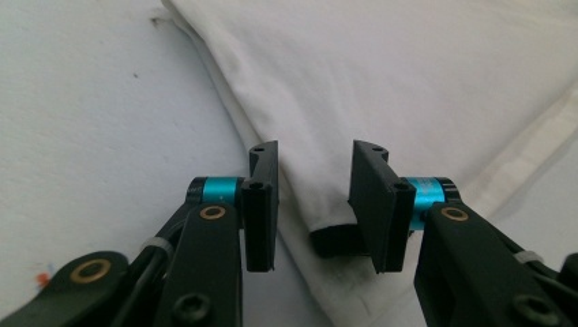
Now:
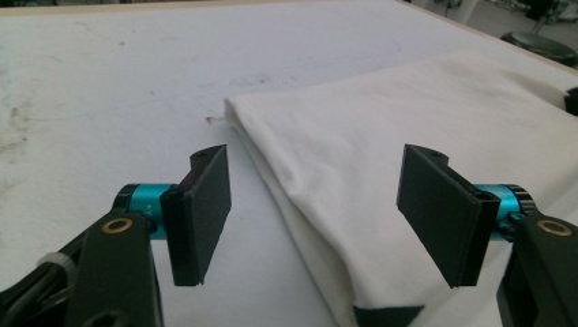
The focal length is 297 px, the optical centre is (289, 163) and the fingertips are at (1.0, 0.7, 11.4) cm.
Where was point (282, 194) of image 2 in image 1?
[250, 129]
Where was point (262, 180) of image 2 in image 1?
[224, 108]
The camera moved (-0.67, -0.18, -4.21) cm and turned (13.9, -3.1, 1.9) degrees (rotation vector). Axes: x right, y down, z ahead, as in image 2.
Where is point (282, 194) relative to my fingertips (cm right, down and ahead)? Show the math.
Match in image 1: (250, 129)
Lens distortion: small
Corrected for the turn = (250, 129) rotated by (-13.9, 3.1, -1.9) degrees = (266, 202)
Shift in x = 266 − 282 = -16 px
Pixels from centre = 266 − 289 = -23 px
Depth = (focal length × move right − pixels from centre × move ahead) ÷ shift = (297 × (-0.67) − (-23) × (-4.21)) ÷ (-16) = (-198.99 − 96.83) ÷ (-16) = -295.82 ÷ (-16) = 18.5 cm
Right of the camera = (x − centre x) × depth ÷ focal length = (282 − 289) × 18.5 ÷ 297 = -0.4 cm
Down from the camera = (y − centre y) × depth ÷ focal length = (194 − 163) × 18.5 ÷ 297 = 1.9 cm
From the fingertips = (right, down, depth) − fingertips = (-0.4, 1.9, 18.5) − (1.0, 0.7, 11.4) = (-1.4, 1.2, 7.1) cm
Between the fingers? no
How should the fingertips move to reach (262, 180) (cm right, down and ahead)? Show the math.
Match in image 1: (224, 108)
Lens distortion: small
Corrected for the turn = (224, 108) rotated by (-13.9, 3.1, -1.9) degrees = (241, 183)
Shift in x = 241 − 262 = -21 px
Pixels from centre = 241 − 289 = -48 px
Depth = (focal length × move right − pixels from centre × move ahead) ÷ shift = (297 × (-0.67) − (-48) × (-4.21)) ÷ (-21) = (-198.99 − 202.08) ÷ (-21) = -401.07 ÷ (-21) = 19.1 cm
Right of the camera = (x − centre x) × depth ÷ focal length = (262 − 289) × 19.1 ÷ 297 = -1.7 cm
Down from the camera = (y − centre y) × depth ÷ focal length = (180 − 163) × 19.1 ÷ 297 = 1.1 cm
From the fingertips = (right, down, depth) − fingertips = (-1.7, 1.1, 19.1) − (1.0, 0.7, 11.4) = (-2.7, 0.4, 7.7) cm
Between the fingers? no
